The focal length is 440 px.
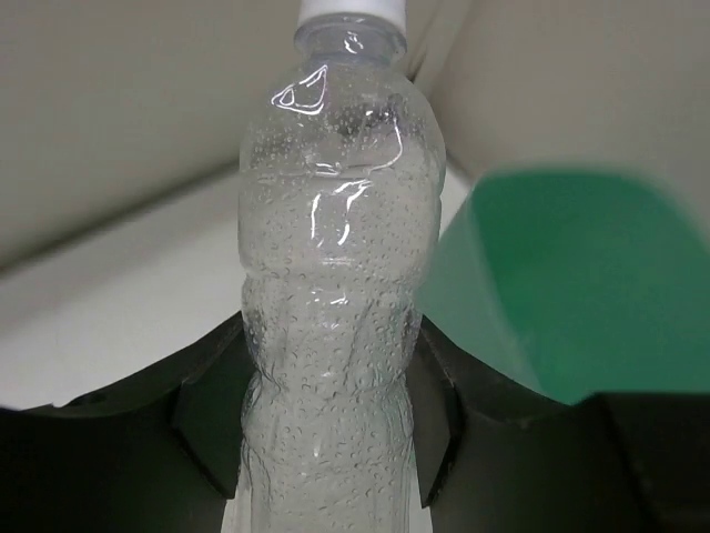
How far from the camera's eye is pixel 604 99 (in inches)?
20.95

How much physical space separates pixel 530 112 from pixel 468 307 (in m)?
0.450

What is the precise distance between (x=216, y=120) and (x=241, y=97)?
3.7 centimetres

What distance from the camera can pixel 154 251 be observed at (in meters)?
0.516

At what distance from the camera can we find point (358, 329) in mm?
104

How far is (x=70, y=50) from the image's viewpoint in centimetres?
31.8

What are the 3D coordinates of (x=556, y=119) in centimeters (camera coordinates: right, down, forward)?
(28.5, -20.5, 58.7)

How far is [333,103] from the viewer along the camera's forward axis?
0.358ft

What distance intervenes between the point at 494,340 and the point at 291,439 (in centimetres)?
18.2

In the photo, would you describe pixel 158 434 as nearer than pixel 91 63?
Yes

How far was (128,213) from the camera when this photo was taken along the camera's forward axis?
501mm

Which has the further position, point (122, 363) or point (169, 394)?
point (122, 363)

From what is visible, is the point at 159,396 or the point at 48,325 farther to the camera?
the point at 48,325

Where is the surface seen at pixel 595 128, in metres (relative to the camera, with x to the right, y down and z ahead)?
(0.321, -0.184, 0.556)

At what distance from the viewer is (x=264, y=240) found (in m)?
0.106

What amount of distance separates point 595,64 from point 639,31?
0.053 m

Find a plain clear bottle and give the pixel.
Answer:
[332,322]

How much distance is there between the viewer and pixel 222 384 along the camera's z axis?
0.355 feet
